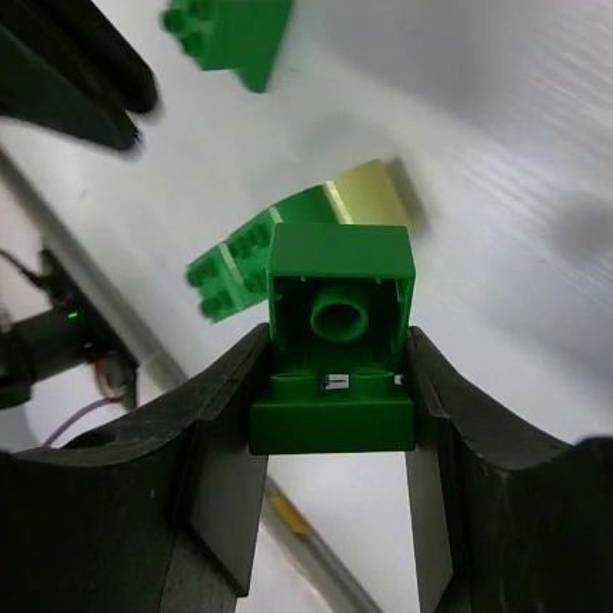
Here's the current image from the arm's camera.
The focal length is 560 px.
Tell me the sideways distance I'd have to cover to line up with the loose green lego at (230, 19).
Probably 0.046 m left.
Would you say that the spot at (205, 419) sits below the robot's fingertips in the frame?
Yes.
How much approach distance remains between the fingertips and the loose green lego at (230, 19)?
The loose green lego at (230, 19) is 0.131 m ahead.
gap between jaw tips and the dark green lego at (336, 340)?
0.023 m.
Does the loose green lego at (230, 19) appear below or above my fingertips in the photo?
In the photo, the loose green lego at (230, 19) is above the fingertips.
